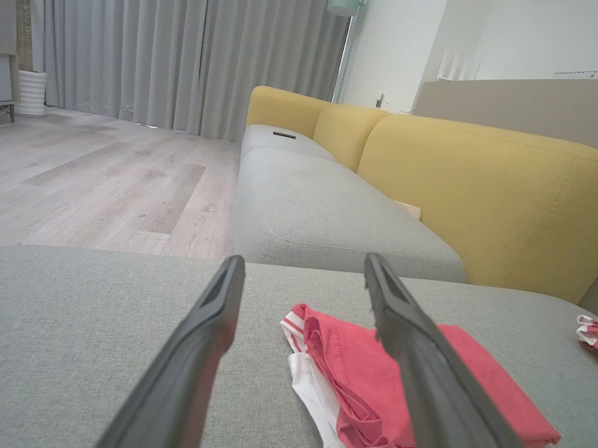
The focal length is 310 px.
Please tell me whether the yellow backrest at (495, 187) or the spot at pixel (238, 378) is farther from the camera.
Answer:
yellow backrest at (495, 187)
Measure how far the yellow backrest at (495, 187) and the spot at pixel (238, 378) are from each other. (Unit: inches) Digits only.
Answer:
32.2
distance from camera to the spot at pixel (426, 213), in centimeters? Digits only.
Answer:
105.0
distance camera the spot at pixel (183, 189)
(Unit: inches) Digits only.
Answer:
69.9
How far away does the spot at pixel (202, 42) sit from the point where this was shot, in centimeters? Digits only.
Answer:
324.8
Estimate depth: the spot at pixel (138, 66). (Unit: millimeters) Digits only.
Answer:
3232
